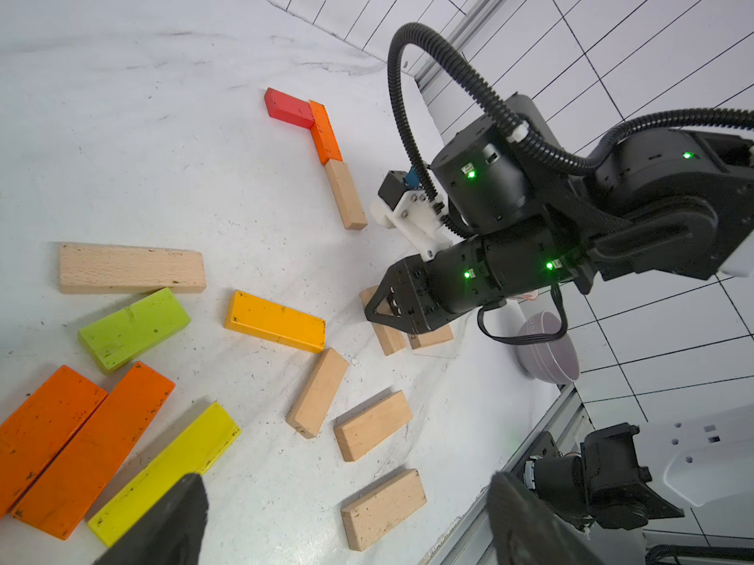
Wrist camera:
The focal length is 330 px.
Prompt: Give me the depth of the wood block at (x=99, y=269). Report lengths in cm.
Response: Roughly 22.2 cm.

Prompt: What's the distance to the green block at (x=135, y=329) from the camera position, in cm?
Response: The green block at (x=135, y=329) sits about 22.2 cm away.

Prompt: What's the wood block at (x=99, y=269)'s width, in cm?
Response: 3.1 cm wide.

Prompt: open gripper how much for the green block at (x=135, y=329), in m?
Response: 0.030 m, roughly.

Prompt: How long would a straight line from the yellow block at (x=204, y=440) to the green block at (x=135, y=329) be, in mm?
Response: Close to 84 mm.

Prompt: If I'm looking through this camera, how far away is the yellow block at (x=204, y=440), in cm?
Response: About 22.4 cm from the camera.

